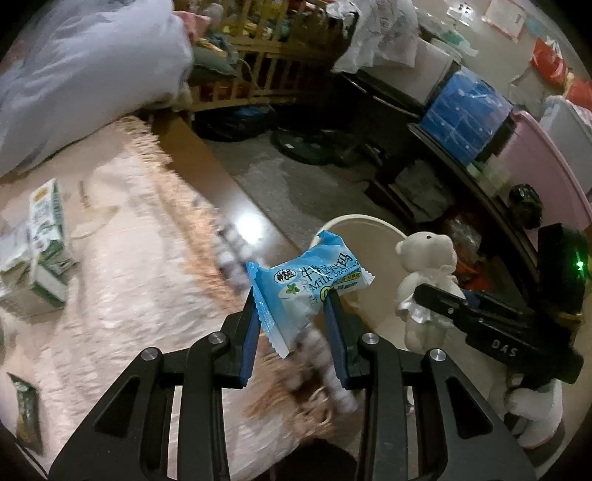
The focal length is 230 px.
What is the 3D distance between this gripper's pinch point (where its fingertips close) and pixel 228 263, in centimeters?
7.5

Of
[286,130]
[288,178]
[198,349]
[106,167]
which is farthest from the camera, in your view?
[286,130]

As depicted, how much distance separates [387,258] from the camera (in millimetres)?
472

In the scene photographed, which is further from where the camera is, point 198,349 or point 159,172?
point 159,172

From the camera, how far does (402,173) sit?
940 mm

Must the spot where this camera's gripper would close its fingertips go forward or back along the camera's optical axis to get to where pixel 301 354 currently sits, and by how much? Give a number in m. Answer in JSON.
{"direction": "forward", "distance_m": 0.034}

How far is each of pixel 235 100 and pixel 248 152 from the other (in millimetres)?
273

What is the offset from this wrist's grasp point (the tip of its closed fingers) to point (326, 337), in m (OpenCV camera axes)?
(0.030, 0.049, 0.055)

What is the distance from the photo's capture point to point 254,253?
7.83 inches

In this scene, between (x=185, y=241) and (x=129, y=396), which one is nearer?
(x=129, y=396)

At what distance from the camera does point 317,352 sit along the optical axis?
6.59 inches

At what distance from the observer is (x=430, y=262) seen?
0.167m

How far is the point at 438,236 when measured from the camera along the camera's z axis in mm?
162

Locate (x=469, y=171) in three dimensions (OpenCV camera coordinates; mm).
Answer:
(701, -280, 674)

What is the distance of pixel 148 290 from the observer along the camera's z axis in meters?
0.160

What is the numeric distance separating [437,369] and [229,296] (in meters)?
0.150

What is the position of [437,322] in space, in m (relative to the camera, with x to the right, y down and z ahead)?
(0.110, 0.061, 0.140)

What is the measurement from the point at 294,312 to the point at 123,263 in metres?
0.167

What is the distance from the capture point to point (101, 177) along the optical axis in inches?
7.83

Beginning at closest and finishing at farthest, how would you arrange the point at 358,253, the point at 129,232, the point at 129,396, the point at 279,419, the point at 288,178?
1. the point at 129,396
2. the point at 279,419
3. the point at 129,232
4. the point at 358,253
5. the point at 288,178

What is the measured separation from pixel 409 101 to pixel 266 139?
76.7 centimetres

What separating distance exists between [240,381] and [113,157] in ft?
1.008

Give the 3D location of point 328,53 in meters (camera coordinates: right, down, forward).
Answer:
(0.189, -1.007, 0.895)

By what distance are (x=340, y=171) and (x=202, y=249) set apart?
110.6 centimetres

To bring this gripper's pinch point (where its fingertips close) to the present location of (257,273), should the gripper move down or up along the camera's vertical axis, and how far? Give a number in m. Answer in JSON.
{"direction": "up", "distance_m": 0.020}

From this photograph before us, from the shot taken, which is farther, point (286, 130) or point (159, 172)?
point (286, 130)

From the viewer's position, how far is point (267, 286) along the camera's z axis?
0.105m
